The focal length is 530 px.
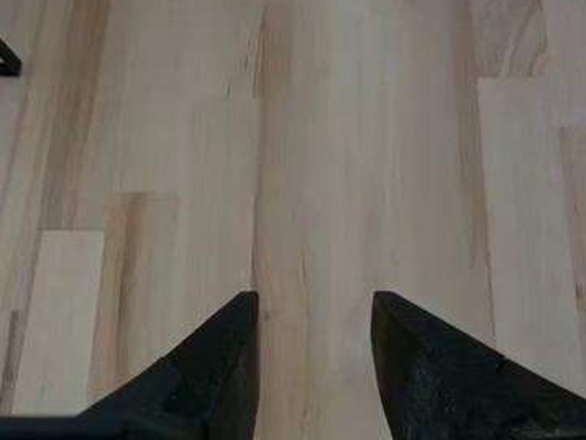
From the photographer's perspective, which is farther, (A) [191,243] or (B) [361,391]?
(A) [191,243]

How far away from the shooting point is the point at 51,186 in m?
0.339

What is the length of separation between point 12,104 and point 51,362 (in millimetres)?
178

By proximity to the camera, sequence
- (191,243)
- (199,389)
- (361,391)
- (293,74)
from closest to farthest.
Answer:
1. (199,389)
2. (361,391)
3. (191,243)
4. (293,74)

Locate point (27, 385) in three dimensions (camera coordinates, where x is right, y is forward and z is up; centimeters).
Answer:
(-15.6, 30.4, -9.7)

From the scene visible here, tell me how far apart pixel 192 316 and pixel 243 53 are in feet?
0.582

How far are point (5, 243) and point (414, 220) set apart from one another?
0.836ft

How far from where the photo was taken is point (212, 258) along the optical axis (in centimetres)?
32.0

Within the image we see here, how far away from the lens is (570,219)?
12.44 inches

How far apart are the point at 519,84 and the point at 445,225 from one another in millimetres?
107

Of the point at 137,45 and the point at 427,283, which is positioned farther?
the point at 137,45

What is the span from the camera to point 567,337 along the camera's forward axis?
0.297 meters

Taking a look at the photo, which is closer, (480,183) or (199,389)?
(199,389)

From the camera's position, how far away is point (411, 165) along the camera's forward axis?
1.085ft

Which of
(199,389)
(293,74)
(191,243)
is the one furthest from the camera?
(293,74)

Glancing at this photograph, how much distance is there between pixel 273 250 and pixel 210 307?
0.165 feet

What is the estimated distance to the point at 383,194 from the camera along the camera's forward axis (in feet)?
1.070

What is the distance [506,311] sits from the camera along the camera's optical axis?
0.303m

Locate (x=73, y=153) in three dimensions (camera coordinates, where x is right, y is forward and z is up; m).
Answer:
(-0.145, 0.344, 0.044)

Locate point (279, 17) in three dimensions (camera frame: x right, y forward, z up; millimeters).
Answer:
(-9, 366, 139)

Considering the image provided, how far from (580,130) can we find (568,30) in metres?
0.071

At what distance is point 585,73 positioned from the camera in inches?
13.48

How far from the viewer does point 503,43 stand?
0.351 m
